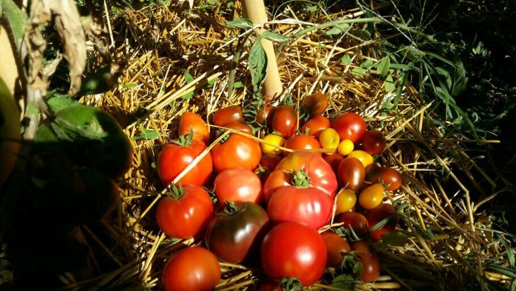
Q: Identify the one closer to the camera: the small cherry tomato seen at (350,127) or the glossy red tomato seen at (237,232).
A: the glossy red tomato
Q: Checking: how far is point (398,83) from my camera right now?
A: 692 mm
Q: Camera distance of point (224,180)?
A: 559 mm
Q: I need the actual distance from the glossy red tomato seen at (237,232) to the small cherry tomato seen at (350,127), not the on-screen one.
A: 217 mm
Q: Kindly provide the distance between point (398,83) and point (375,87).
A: 34 mm
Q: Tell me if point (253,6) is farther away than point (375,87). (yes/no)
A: no
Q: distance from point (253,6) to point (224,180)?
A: 220 mm
